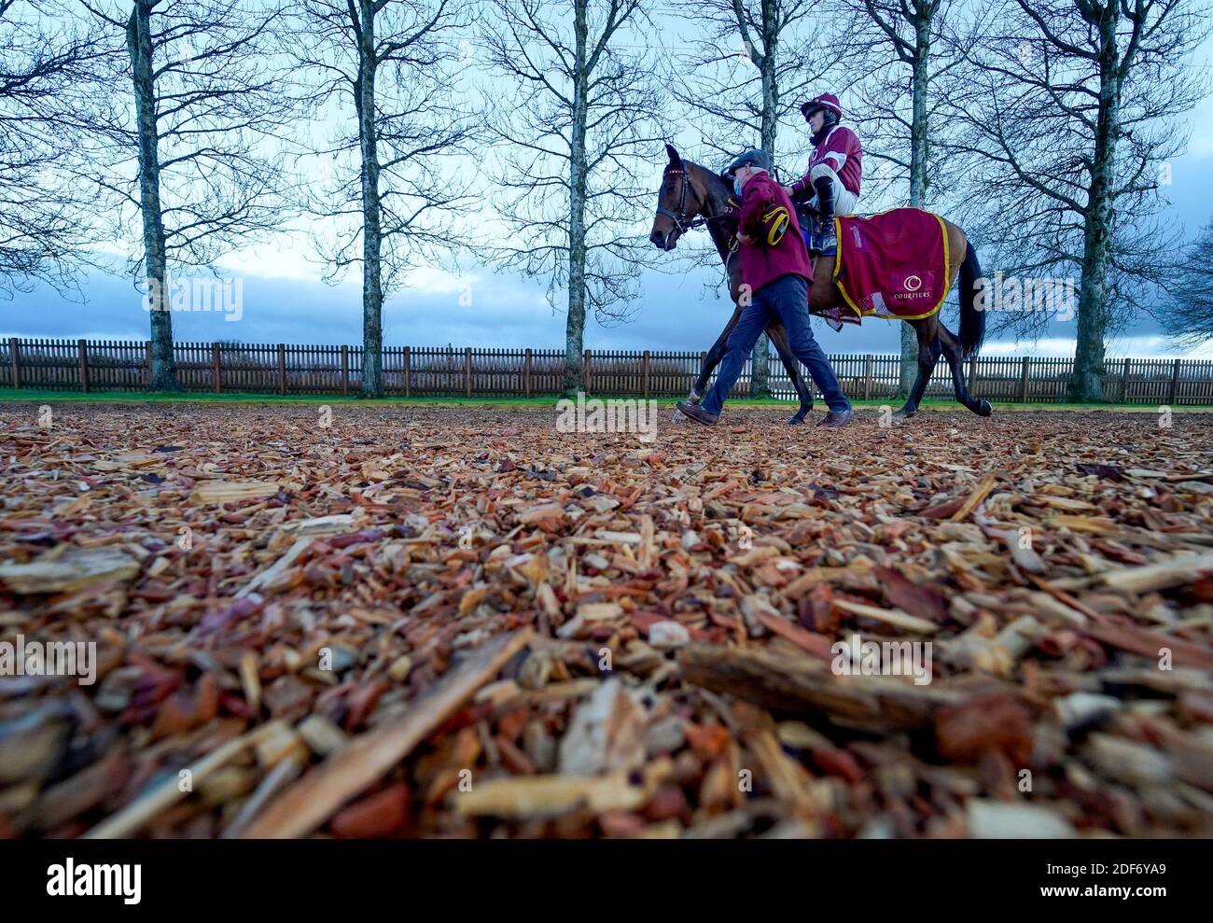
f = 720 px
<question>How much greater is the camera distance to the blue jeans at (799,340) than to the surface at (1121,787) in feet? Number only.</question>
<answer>9</answer>
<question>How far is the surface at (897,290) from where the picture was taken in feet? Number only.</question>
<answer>17</answer>
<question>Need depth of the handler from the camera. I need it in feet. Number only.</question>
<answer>14</answer>
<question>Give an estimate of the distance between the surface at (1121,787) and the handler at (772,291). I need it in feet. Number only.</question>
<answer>11</answer>
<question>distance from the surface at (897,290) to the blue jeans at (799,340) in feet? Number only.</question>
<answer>4</answer>
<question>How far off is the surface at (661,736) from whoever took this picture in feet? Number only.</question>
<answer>5</answer>
